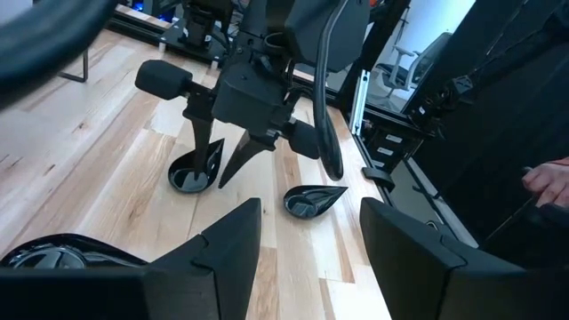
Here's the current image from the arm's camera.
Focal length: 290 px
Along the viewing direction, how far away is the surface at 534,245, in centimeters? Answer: 174.8 centimeters
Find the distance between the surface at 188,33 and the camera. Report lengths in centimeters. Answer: 57.8 centimeters
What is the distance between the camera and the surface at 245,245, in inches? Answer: 3.2 inches
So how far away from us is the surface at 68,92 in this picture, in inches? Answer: 14.5 inches
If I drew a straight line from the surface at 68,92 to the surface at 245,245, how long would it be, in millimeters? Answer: 413 millimeters
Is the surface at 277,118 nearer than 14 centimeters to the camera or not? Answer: no
